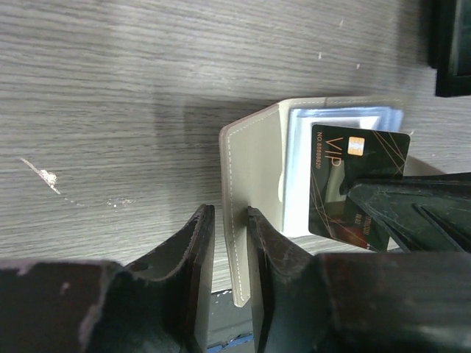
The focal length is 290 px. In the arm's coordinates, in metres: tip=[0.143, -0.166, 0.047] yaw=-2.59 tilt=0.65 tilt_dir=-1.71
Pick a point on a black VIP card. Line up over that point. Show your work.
Black VIP card: pixel (347, 154)
Going straight down, the gripper lands at: (229, 213)
Error right in the image: about 0.079 m
Error up in the image: about 0.021 m
Image right, in the arm's axes = (cos(yaw), sin(yaw)) = (cos(-2.59), sin(-2.59)) = (-0.852, -0.524)
Image up, in the arm's axes = (-sin(yaw), cos(yaw)) = (0.524, -0.852)
Move = error right * image right + error up * image up = 0.079 * (-0.852, -0.524) + 0.021 * (0.524, -0.852) = (-0.056, -0.059) m
Target = tip + move = (0.143, -0.166) + (-0.056, -0.059) = (0.087, -0.225) m
Distance to move = sqrt((-0.056)^2 + (-0.059)^2) = 0.081 m
Lined up before the move (within 0.02 m)? 0.081 >= 0.02, so no
